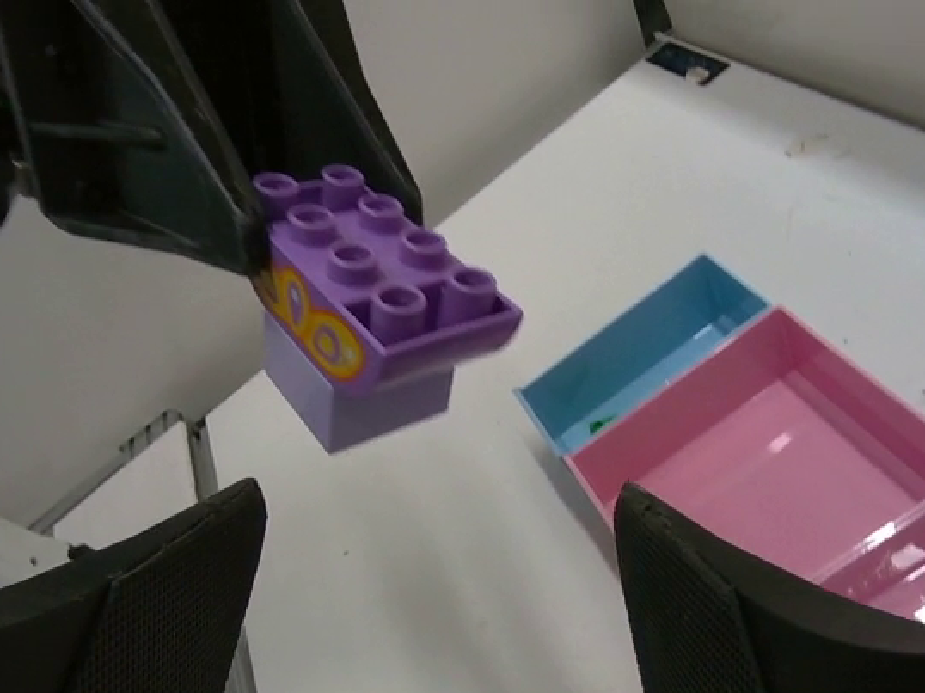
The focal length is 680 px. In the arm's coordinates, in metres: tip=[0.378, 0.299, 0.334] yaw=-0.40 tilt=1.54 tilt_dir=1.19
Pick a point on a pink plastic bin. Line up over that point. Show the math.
Pink plastic bin: at (777, 446)
Going straight down, the gripper lands at: (438, 497)
Offset right in the image ≈ 0.073 m
Offset up in the image ≈ 0.181 m
Image right, in the arm's axes = (cos(yaw), sin(yaw)) = (cos(-0.40), sin(-0.40)) = (0.921, -0.389)
Image up, in the arm's axes = (-sin(yaw), cos(yaw)) = (0.389, 0.921)
Move = offset right × image right + offset up × image up = 0.073 × (0.921, -0.389) + 0.181 × (0.389, 0.921) = (0.138, 0.138) m
Target = tip + move = (0.378, 0.299) + (0.138, 0.138) = (0.516, 0.437) m
Distance to move = √(0.138² + 0.138²) = 0.195 m
Already lined up (within 0.02 m)? 0.195 ≥ 0.02, so no
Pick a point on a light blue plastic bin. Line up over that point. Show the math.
Light blue plastic bin: at (678, 325)
Going straight down, the gripper lands at: (438, 497)
Offset right in the image ≈ 0.033 m
Offset up in the image ≈ 0.289 m
Image right, in the arm's axes = (cos(yaw), sin(yaw)) = (cos(-0.40), sin(-0.40)) = (0.921, -0.389)
Image up, in the arm's axes = (-sin(yaw), cos(yaw)) = (0.389, 0.921)
Move = offset right × image right + offset up × image up = 0.033 × (0.921, -0.389) + 0.289 × (0.389, 0.921) = (0.143, 0.253) m
Target = tip + move = (0.378, 0.299) + (0.143, 0.253) = (0.521, 0.552) m
Distance to move = √(0.143² + 0.253²) = 0.291 m
Already lined up (within 0.02 m)? 0.291 ≥ 0.02, so no
